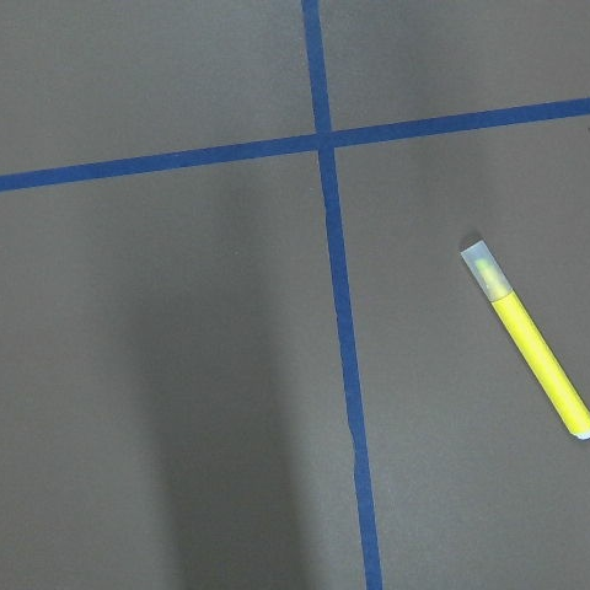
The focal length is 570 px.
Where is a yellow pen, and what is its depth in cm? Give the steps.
Pixel: (570, 408)
Endpoints: (471, 246), (589, 438)
Apparent size = sqrt((589 - 471)^2 + (438 - 246)^2) = 225 px
Real size: about 13.5 cm
Distance from the camera = focal length * real size / apparent size = 570 * 13.5 / 225 = 34.2 cm
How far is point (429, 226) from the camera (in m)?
0.352
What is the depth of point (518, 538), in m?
0.355
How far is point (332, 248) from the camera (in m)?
0.355
